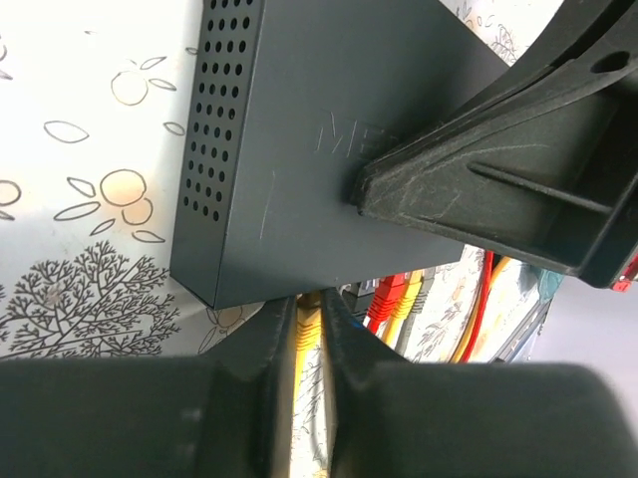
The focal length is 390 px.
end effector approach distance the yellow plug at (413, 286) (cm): 3.0
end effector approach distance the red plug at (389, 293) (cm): 1.9
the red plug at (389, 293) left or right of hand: right
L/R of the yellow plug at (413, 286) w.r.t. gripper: right
